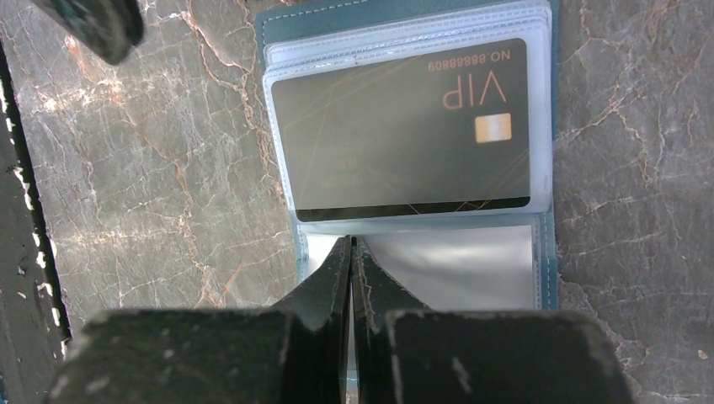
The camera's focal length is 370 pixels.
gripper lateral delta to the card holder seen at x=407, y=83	Right: 1.9 cm.
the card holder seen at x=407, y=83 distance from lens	12.2 cm.
